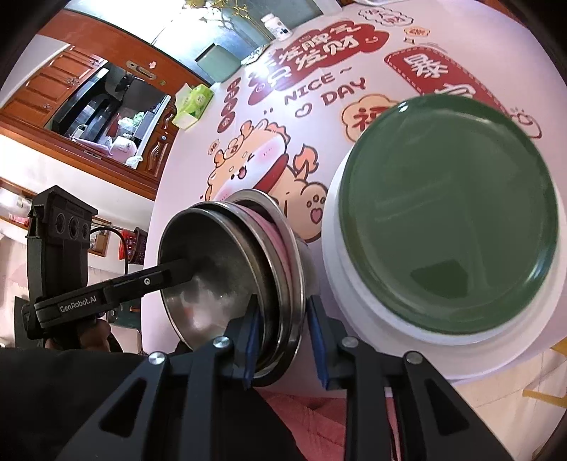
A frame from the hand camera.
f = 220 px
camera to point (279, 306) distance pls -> I'd say 10.7 centimetres.
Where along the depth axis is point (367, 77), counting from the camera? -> That's 21.7 centimetres.
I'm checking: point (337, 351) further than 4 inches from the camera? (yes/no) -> No.
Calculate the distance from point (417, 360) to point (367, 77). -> Somewhere around 32.3 centimetres.
